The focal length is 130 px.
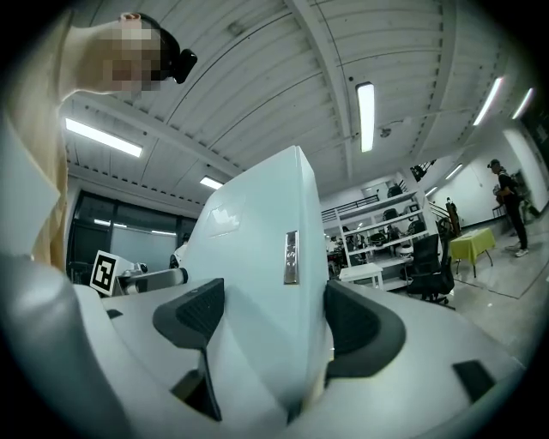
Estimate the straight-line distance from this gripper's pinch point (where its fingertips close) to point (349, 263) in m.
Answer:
2.803

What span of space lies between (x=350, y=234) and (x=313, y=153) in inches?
72.45

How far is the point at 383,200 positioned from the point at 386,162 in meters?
1.349

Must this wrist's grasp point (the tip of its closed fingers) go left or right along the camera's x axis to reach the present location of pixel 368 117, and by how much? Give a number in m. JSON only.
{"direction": "right", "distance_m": 1.204}

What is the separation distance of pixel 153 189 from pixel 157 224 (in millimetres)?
996

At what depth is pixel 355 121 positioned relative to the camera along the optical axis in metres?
1.588

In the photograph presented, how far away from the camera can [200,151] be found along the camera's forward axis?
1682 millimetres

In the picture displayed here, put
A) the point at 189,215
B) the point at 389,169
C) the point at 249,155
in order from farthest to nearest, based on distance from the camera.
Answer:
the point at 189,215 → the point at 389,169 → the point at 249,155

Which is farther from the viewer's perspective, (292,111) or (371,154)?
(371,154)

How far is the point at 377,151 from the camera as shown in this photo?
2226 millimetres

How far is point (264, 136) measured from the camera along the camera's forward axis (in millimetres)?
1813

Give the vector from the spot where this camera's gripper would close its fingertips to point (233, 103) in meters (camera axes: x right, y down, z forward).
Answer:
(-0.472, -1.444, 1.122)

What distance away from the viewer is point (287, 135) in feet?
6.022

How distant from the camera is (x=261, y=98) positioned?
1.228 meters

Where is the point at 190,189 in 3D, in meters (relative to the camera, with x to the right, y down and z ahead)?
(-1.987, -0.695, 2.748)

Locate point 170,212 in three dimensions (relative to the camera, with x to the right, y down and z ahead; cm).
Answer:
(-292.2, -17.0, 311.3)

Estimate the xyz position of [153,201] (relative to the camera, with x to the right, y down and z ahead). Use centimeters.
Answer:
(-291.7, -39.5, 247.0)

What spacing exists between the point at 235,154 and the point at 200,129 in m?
0.723

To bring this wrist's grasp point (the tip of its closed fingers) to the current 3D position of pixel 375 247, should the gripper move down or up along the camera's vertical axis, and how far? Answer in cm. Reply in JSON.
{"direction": "down", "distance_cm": 51.3}

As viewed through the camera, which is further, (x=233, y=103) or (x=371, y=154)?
(x=371, y=154)

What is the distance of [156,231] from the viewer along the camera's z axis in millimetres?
2754

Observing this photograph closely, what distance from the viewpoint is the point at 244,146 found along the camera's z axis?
1934mm

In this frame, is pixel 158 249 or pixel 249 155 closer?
pixel 249 155

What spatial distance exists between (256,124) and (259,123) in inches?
1.96

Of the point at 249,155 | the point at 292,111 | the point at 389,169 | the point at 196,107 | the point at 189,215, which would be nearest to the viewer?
the point at 196,107

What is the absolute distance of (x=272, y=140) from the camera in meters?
1.895

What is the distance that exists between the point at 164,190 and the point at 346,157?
4.100 metres
